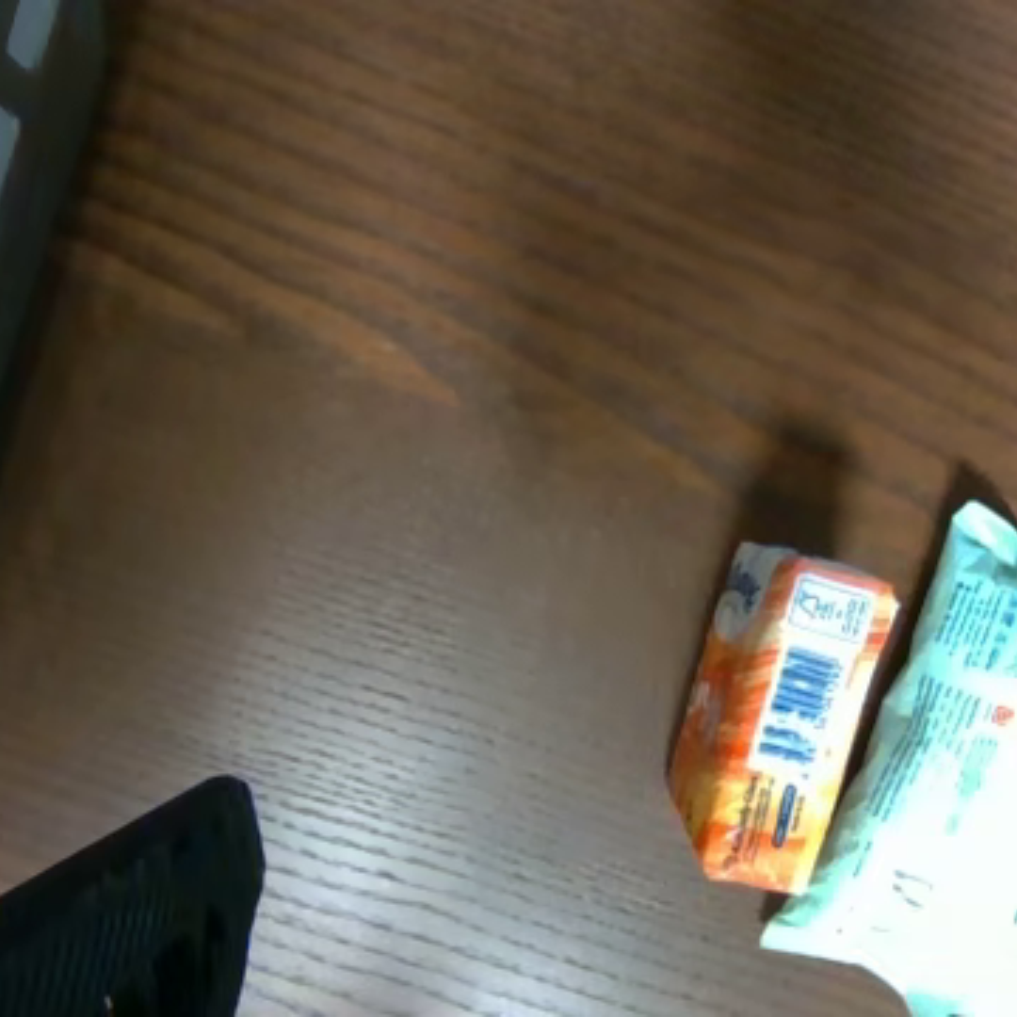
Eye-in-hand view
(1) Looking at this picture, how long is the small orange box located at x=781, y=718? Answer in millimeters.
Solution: It's 75 mm long.
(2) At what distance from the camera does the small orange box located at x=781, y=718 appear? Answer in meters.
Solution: Depth: 0.203 m.
